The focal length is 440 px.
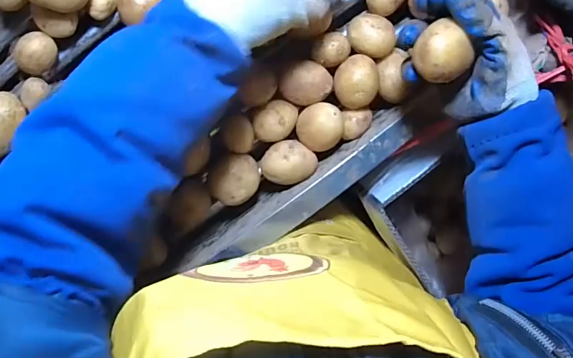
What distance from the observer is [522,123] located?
0.302 metres

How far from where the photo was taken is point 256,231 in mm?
417

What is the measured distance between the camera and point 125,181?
24.2 cm

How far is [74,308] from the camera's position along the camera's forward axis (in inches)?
8.88

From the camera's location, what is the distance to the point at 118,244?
0.248 m

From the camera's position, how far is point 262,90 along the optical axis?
403 mm

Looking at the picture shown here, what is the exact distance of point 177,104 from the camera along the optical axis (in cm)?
25.8

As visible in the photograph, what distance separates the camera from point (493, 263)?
33.9 centimetres
